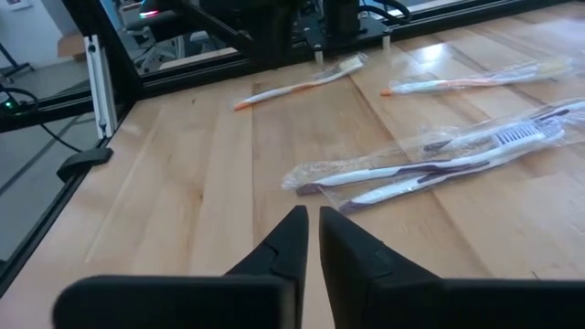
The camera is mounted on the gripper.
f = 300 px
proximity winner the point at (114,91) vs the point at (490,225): The point at (490,225).
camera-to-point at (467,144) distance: 25.2 cm.
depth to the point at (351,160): 26.6 cm.
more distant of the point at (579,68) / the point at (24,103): The point at (24,103).
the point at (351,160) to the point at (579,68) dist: 27.7 cm.
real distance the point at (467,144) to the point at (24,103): 66.1 cm.
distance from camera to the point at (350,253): 7.3 cm.
